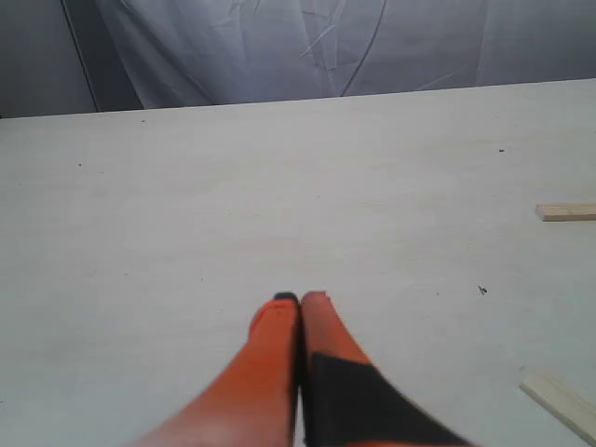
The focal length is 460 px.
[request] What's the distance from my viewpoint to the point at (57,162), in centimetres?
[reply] It's about 54.1 centimetres away.
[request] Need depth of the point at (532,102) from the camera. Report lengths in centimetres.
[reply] 61.5 centimetres, roughly.
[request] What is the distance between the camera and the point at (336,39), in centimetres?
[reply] The point at (336,39) sits about 75.4 centimetres away.
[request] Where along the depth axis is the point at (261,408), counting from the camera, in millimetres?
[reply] Depth: 68 millimetres.
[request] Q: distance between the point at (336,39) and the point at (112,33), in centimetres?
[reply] My estimate is 41.3 centimetres.
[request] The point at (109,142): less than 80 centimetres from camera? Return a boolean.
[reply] True
